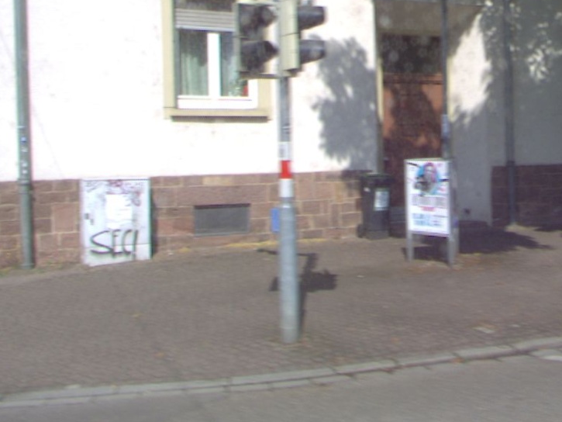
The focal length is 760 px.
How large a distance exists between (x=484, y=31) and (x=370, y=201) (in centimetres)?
343

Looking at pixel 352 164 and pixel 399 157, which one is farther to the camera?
pixel 399 157

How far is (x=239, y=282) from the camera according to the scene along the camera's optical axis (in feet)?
28.3

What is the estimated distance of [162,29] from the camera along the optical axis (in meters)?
10.5

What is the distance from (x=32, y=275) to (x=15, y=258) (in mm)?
677

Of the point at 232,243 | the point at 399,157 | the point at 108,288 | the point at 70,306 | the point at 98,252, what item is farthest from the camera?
the point at 399,157

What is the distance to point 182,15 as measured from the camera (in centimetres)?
1069

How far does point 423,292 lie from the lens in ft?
26.1

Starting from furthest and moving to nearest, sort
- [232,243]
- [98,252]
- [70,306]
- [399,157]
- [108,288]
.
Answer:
[399,157], [232,243], [98,252], [108,288], [70,306]

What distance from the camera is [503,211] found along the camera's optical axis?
12205mm

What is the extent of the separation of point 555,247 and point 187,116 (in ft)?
17.3

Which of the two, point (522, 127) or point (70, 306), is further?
point (522, 127)

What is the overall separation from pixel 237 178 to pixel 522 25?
17.7 feet

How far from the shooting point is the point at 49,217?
32.9 ft

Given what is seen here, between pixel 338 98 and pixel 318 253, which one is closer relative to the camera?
pixel 318 253

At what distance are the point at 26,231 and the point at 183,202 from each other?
1.96 meters

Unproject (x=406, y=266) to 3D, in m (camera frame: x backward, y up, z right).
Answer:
(-9.19, -0.65, 1.54)

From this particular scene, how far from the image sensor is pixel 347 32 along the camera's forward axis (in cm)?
1136

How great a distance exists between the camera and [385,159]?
1242 cm

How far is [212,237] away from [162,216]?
0.75 m

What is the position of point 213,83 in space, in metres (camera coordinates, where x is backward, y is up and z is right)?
(-10.93, 1.74, -0.93)

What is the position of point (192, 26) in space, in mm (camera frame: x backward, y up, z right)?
(-11010, 2522, -1227)

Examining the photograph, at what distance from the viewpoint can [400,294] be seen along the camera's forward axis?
788 centimetres
